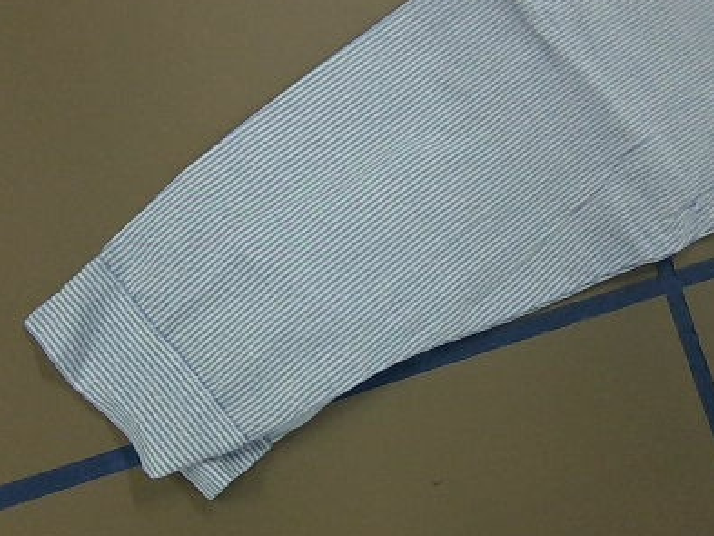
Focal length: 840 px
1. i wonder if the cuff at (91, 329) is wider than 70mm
no
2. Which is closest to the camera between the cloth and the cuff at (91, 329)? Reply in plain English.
From the camera's viewpoint, the closer of the cloth and the cuff at (91, 329) is the cuff.
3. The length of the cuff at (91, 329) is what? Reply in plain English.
The estimate for the length of the cuff at (91, 329) is 97mm.
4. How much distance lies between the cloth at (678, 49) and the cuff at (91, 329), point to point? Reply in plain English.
The distance separating the cloth at (678, 49) and the cuff at (91, 329) is roughly 326mm.
